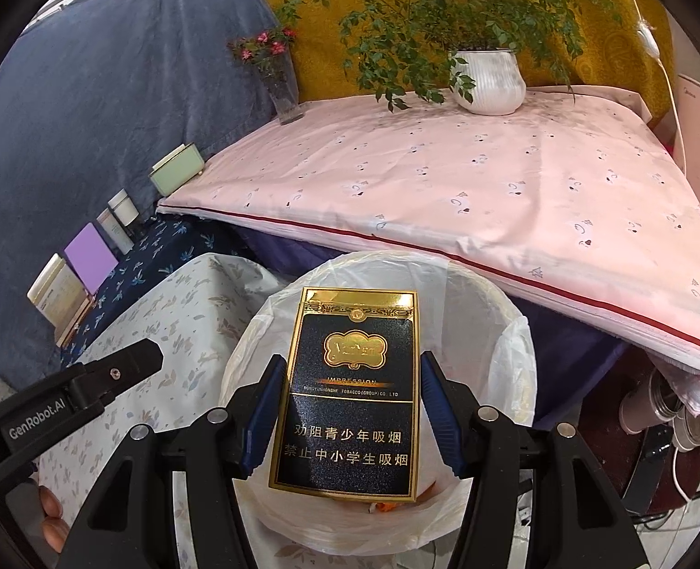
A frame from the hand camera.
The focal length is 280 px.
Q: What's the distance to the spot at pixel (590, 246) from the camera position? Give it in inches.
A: Approx. 6.6 in.
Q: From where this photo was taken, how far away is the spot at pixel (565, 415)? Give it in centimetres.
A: Approx. 42.0 cm.
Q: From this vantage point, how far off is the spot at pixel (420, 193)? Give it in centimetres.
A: Approx. 28.5 cm.
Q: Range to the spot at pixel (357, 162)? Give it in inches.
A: Approx. 16.0 in.
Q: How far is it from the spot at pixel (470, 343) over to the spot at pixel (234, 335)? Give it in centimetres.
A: Approx. 26.5 cm.
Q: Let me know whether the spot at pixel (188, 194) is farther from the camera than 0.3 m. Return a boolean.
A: True
